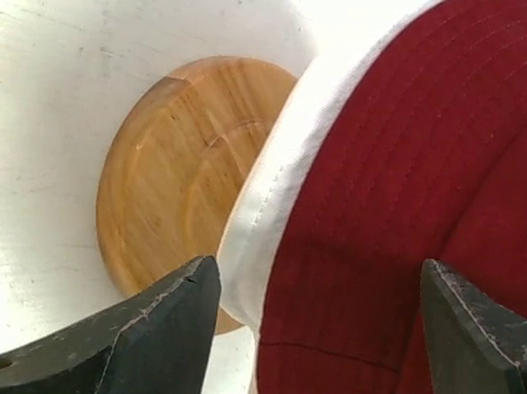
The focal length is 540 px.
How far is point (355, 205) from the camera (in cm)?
14.9
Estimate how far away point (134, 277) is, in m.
0.248
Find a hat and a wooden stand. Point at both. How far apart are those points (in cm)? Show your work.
Hat: pixel (498, 137), depth ≈ 15.0 cm
Wooden stand: pixel (188, 144), depth ≈ 25.3 cm
Offset across the image ≈ 11.6 cm
Depth offset = 25.3 − 15.0 = 10.3 cm
Distance = √(offset across the image² + depth offset²) = √(11.6² + 10.3²) = 15.5 cm
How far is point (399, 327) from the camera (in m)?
0.147
